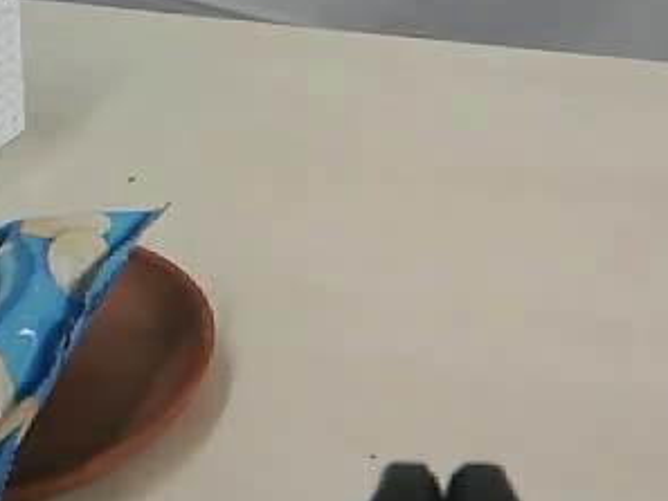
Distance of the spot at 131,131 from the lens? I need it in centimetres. It's 57.2cm away.
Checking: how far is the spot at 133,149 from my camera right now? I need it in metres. About 0.557m from the camera.
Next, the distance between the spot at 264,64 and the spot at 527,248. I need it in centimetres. Looks like 22.7cm.
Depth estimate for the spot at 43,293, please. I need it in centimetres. About 37.9cm from the camera.
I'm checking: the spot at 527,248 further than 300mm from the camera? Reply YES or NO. YES
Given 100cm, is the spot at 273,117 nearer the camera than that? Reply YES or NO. YES
